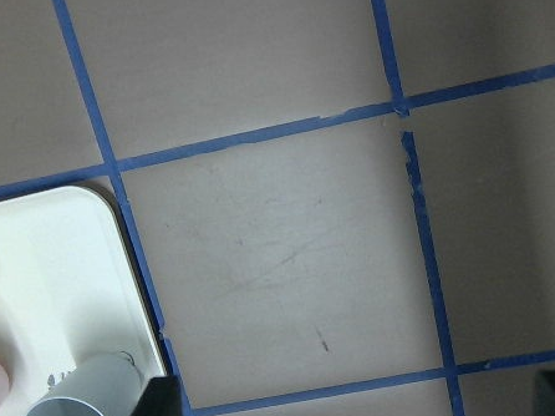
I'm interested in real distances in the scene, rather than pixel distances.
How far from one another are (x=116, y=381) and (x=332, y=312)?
0.616ft

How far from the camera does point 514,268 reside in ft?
1.538

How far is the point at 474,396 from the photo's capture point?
50.7 cm

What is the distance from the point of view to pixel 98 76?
0.461 metres

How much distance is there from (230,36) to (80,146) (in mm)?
154

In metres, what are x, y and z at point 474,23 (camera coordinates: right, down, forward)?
(0.147, -0.138, 0.417)

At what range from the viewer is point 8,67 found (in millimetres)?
467

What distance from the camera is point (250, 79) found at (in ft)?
1.470

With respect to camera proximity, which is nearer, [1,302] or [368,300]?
[368,300]

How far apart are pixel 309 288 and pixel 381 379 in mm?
106

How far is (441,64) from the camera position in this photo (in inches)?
16.87

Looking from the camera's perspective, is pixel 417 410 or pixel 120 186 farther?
pixel 417 410

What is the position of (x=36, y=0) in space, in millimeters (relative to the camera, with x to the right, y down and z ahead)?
(-186, -160, 449)

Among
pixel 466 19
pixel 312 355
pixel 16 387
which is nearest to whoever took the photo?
pixel 466 19

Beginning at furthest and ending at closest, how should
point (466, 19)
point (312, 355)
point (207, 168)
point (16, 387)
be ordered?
point (16, 387)
point (312, 355)
point (207, 168)
point (466, 19)

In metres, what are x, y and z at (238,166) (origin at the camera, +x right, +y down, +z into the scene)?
(-0.032, -0.034, 0.469)

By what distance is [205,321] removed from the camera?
0.514m

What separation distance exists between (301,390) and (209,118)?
0.253m

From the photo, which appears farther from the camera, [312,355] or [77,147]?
[312,355]

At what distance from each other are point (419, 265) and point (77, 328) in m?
0.303

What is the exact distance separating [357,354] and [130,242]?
0.218 meters

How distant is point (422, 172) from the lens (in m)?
0.454

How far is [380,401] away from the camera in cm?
51.8
